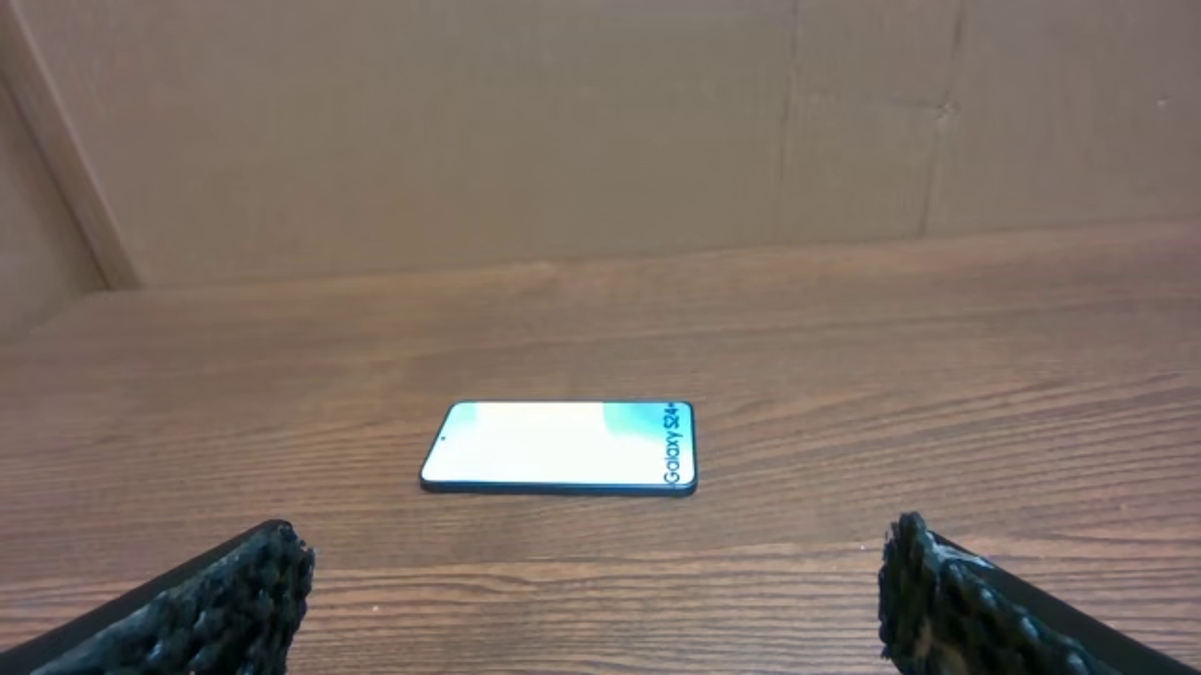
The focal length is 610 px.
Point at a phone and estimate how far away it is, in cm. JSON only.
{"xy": [515, 447], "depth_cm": 36.9}
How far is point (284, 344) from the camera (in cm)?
52.1
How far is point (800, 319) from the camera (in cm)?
48.5
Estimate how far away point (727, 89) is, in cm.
54.7
